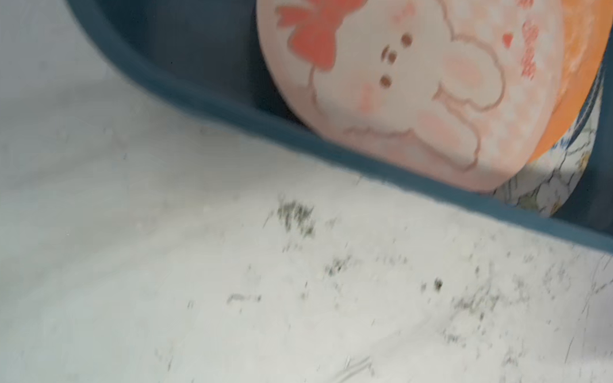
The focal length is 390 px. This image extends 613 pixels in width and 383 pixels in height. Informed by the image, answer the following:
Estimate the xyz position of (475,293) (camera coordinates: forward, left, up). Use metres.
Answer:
(0.237, -0.110, -0.062)

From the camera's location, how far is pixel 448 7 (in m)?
0.210

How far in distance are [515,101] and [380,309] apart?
13.5 centimetres

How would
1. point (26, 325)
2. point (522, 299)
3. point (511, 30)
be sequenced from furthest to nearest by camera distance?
point (522, 299) → point (511, 30) → point (26, 325)

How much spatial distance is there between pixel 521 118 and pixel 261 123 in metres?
0.157

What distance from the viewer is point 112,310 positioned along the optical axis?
0.189m

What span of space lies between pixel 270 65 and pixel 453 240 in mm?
146

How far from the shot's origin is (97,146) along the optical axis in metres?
0.198

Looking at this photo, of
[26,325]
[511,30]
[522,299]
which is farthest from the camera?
[522,299]

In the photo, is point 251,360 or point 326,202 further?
point 326,202

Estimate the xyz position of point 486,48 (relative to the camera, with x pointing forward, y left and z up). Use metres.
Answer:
(0.212, -0.100, 0.073)

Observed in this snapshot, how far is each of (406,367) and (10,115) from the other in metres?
0.233

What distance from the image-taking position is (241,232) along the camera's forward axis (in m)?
0.208

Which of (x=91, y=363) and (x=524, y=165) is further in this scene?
(x=524, y=165)

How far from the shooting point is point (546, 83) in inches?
8.69

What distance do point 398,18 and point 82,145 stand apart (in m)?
0.164

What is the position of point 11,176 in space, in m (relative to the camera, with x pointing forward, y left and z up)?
(0.188, 0.130, 0.005)

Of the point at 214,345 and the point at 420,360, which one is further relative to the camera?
the point at 420,360

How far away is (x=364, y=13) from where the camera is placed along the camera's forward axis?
0.658ft

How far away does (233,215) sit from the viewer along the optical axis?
0.208m

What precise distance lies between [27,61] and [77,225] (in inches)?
2.84

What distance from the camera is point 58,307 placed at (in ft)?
0.606

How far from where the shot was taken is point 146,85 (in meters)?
0.137
